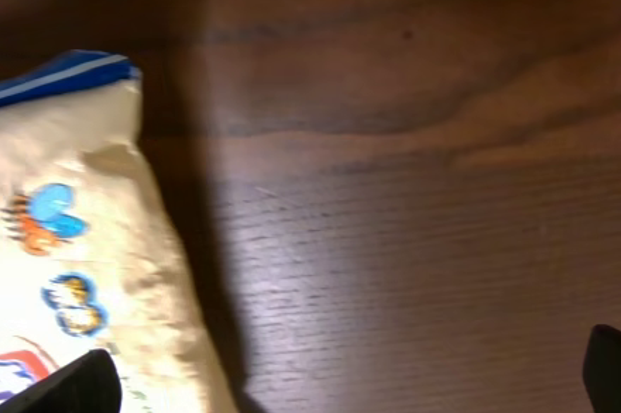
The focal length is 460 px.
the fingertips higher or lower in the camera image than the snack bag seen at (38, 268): lower
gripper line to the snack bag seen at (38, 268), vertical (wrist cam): 8 millimetres up
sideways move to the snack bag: 78 millimetres left
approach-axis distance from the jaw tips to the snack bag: 29 millimetres
